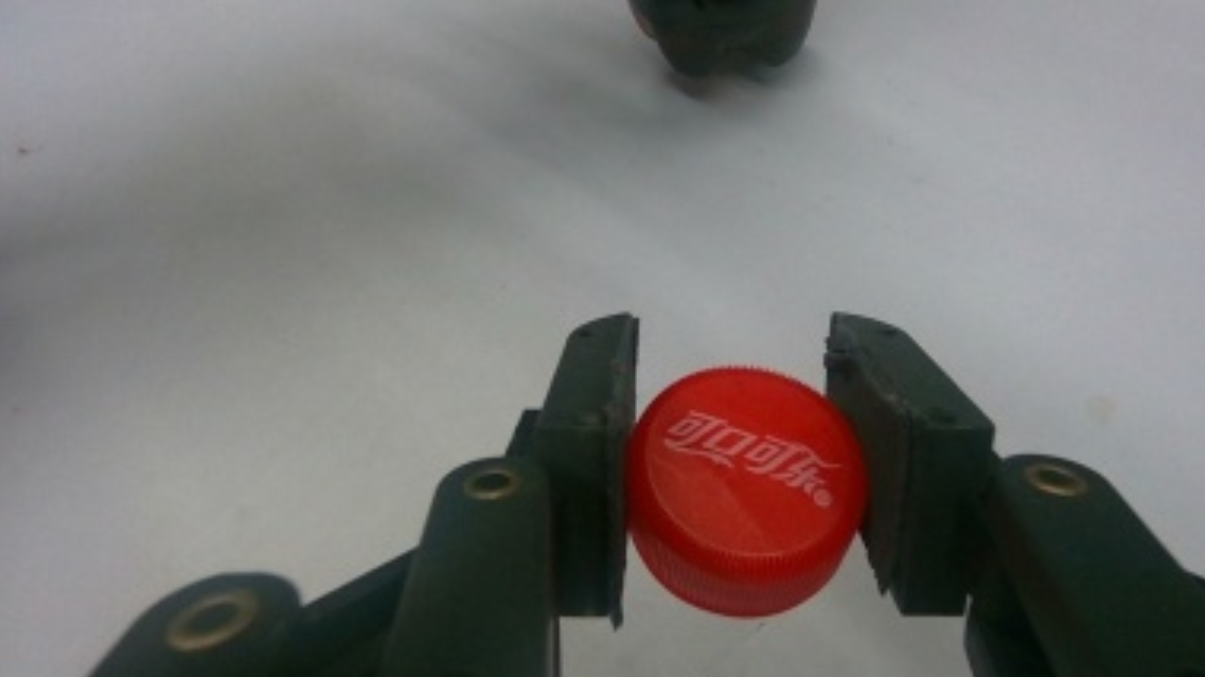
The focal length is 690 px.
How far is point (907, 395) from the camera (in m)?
0.08
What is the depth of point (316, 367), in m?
0.20
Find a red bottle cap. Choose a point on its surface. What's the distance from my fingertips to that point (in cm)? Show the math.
Where the fingertips would meet: pixel (724, 370), depth ≈ 11.2 cm
Red bottle cap: pixel (745, 491), depth ≈ 7.9 cm
Ahead = object depth - fingertip depth = 7.9 - 11.2 = -3.3 cm
Right of the fingertips ≈ 0.0 cm
Down from the fingertips ≈ 1.2 cm
Distance = √(ahead² + right² + down²) = √((-3.3)² + 0.0² + 1.2²) = 3.5 cm
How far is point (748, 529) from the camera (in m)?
0.08
